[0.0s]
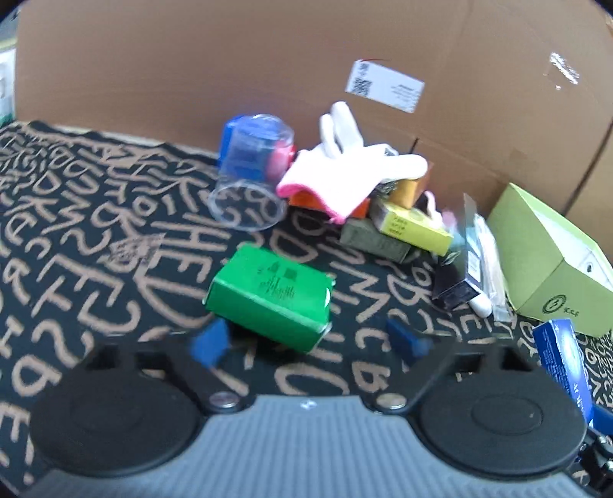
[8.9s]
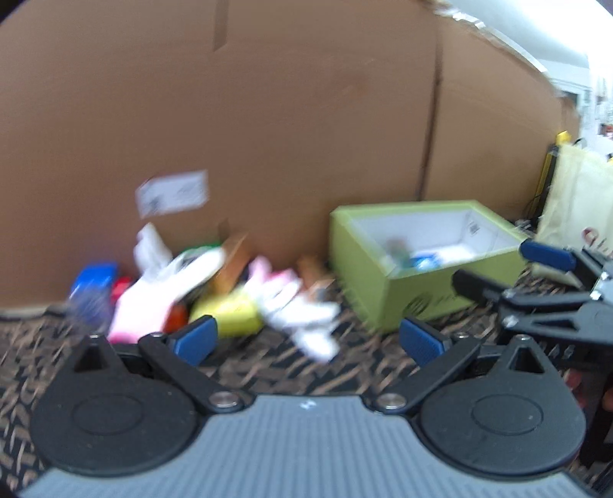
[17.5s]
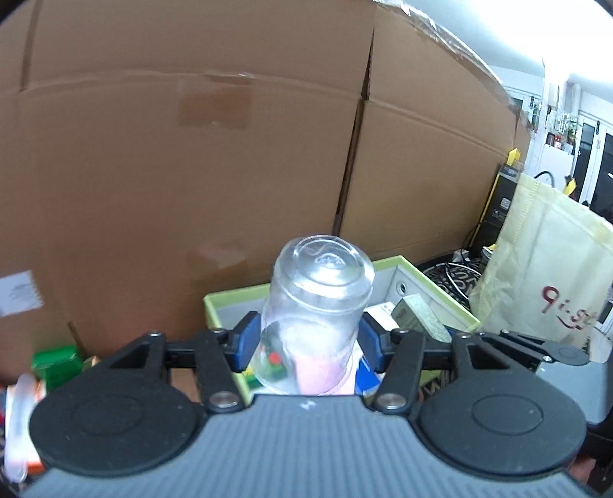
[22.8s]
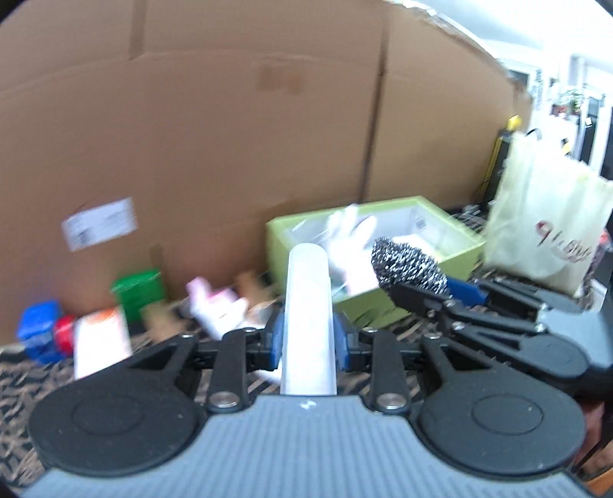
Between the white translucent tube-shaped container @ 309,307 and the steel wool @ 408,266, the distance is 9.3 centimeters.
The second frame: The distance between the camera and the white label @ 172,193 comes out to 31.5 centimeters.
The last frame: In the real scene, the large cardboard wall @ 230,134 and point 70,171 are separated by 18.9 centimeters, point to point.
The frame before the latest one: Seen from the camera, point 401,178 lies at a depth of 40.6 centimeters.
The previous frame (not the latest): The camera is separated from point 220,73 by 20.0 centimeters.
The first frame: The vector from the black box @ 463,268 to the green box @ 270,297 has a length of 16.4 centimeters.
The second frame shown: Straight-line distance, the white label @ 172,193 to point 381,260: 25.3 centimeters.
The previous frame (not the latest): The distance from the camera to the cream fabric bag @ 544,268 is 31.6 centimeters.
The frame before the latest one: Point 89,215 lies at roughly 18.6 centimeters from the camera.
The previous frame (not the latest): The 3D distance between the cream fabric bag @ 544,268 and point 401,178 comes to 26.7 centimeters.
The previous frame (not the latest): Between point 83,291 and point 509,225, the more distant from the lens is point 509,225.
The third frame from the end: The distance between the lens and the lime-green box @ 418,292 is 29.2 centimeters.
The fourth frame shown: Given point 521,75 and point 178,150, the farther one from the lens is point 521,75.
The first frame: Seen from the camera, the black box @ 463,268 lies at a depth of 20.9 centimeters.
